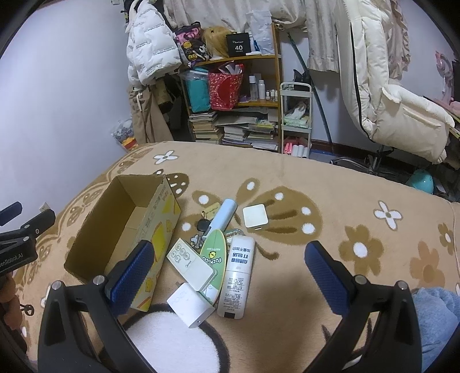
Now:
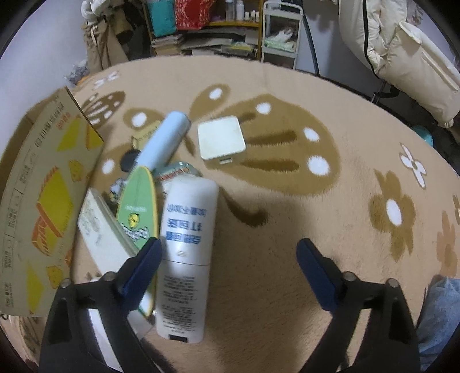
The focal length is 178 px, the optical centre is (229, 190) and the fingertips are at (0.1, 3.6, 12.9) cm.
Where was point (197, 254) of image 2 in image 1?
[245, 268]
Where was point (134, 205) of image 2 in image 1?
[213, 247]
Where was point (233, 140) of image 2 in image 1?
[262, 218]
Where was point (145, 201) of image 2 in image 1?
[220, 245]
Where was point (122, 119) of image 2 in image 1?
[191, 196]
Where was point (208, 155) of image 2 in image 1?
[249, 225]
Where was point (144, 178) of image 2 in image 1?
[219, 234]
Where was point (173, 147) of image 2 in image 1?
[229, 220]
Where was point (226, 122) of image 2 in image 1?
[258, 207]
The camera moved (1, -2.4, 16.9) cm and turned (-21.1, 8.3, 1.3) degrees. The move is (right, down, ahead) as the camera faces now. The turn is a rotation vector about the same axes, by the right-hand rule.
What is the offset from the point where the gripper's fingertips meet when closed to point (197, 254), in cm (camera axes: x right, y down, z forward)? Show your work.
Match in image 1: (245, 268)
Lens distortion: too large to triangulate
Depth ≈ 11.7 cm
Right of the camera ≈ -2.2 cm
Down from the camera ≈ 4.5 cm
Offset = (right, down, depth) - fingertips = (-2.2, 4.5, 11.7) - (0.1, 3.6, 12.9) = (-2.3, 0.9, -1.2) cm
Would the fingertips close on that exact spot? maybe
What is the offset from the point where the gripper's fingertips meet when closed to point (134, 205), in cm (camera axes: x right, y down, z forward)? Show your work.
Match in image 1: (213, 247)
Lens distortion: too large to triangulate
Depth ≈ 13.7 cm
Right of the camera ≈ -8.1 cm
Down from the camera ≈ 1.3 cm
Offset = (right, down, depth) - fingertips = (-8.1, 1.3, 13.7) - (0.1, 3.6, 12.9) = (-8.2, -2.3, 0.8) cm
Would the fingertips close on that exact spot? no
